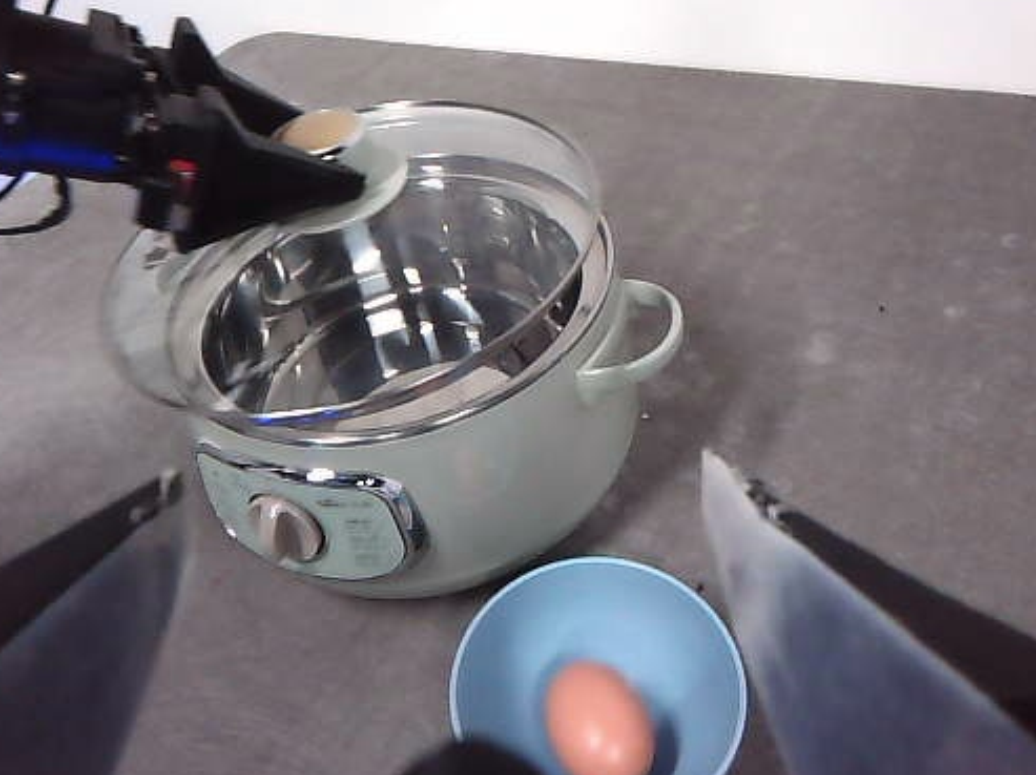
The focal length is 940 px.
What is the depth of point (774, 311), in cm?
60.8
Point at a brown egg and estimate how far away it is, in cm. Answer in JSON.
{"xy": [602, 723], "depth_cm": 38.8}
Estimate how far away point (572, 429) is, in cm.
43.8
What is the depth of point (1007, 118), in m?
0.715
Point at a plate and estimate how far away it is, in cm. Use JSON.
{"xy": [692, 620], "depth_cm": 40.7}
